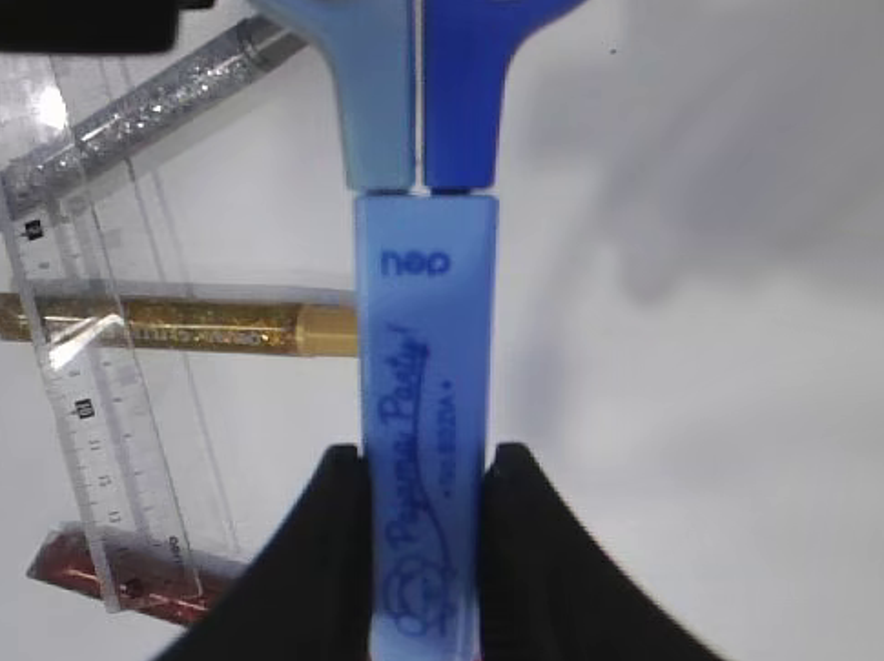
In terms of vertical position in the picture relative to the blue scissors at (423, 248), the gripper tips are further down.
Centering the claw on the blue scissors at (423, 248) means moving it 0 mm right and 35 mm up.
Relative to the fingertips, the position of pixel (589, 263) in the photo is higher.
